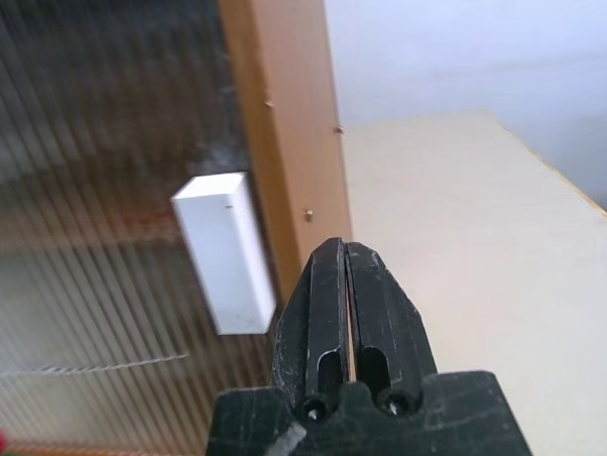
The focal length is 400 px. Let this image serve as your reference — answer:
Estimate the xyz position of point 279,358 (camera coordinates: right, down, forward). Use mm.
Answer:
(-4, 23, 71)

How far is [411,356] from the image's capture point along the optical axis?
0.222 ft

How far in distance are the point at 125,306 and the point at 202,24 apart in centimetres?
13.1

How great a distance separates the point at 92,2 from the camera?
0.13m

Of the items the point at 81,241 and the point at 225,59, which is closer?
the point at 225,59

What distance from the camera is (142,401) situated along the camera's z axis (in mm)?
218

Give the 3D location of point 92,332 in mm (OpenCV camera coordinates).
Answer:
(-108, 53, 200)

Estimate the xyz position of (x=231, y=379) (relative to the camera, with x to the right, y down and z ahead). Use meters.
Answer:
(-0.036, 0.077, 0.200)

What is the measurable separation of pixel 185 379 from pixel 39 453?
5.21 inches

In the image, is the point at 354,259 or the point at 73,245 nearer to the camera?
the point at 354,259

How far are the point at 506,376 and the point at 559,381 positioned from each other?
0.03 metres

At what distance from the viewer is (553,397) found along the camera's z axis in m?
0.24

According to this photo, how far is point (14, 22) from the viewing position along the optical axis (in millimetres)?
135

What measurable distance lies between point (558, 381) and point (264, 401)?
266mm

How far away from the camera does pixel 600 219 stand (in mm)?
434

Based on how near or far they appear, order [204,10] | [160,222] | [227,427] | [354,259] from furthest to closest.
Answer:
[160,222] > [204,10] > [354,259] > [227,427]

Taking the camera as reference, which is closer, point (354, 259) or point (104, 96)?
point (354, 259)

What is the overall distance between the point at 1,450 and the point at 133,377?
0.13m

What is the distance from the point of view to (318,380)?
0.07m

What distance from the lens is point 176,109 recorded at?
0.461ft

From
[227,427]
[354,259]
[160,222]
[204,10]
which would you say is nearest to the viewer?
[227,427]

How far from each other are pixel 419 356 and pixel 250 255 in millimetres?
92

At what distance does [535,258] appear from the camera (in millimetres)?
378
